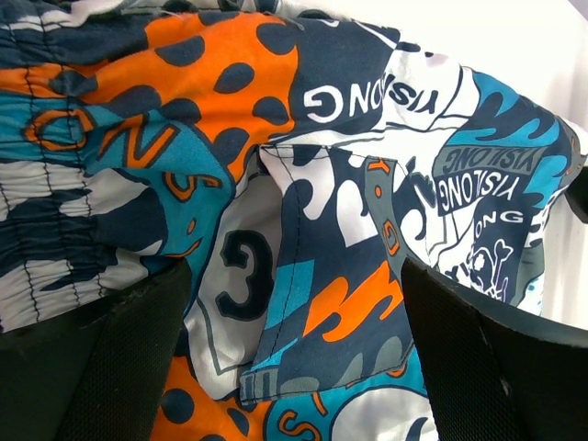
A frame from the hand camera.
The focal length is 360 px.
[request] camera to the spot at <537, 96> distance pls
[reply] 34.8 cm
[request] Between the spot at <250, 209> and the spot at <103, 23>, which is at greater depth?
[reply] the spot at <250, 209>
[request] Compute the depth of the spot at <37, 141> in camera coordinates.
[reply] 9.1 cm
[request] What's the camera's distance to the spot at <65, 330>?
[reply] 7.8 cm
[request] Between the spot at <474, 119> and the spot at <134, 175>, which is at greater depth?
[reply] the spot at <474, 119>
